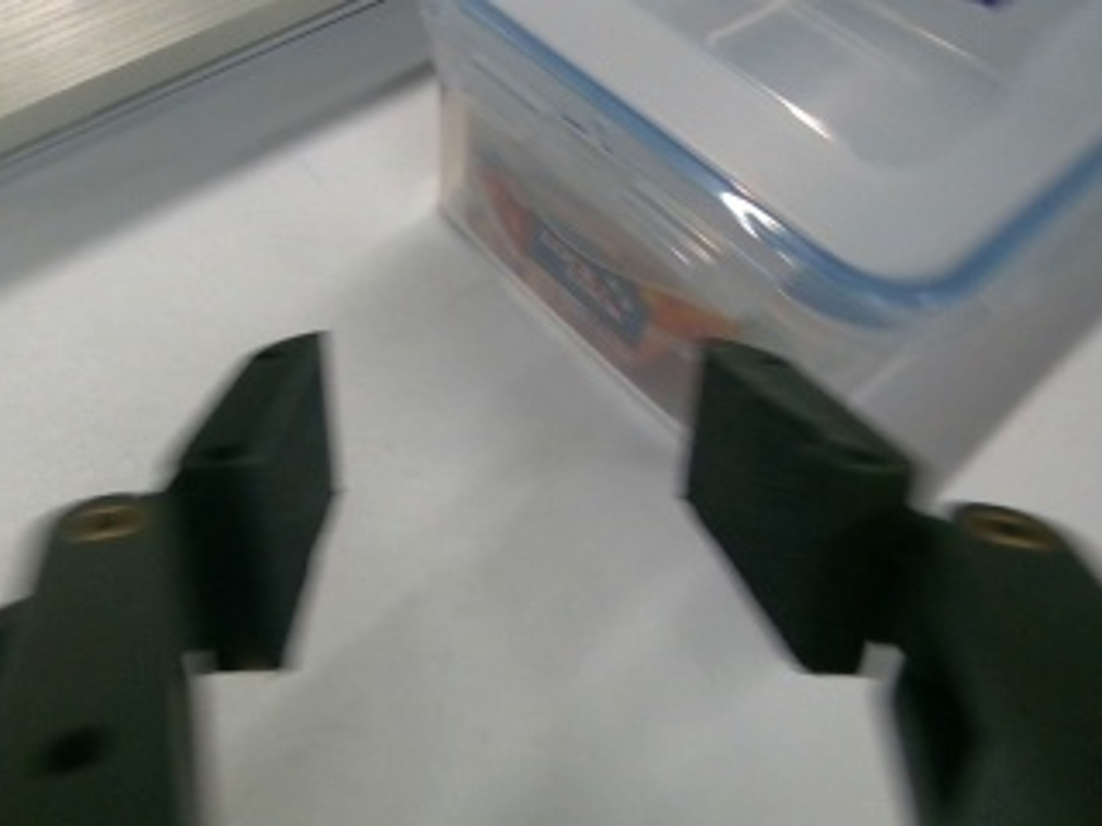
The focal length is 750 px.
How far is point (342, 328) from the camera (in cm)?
18.4
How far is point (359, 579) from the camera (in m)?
0.152
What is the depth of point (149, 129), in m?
0.215
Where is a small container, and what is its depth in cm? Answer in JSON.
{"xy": [793, 232], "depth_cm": 11.4}
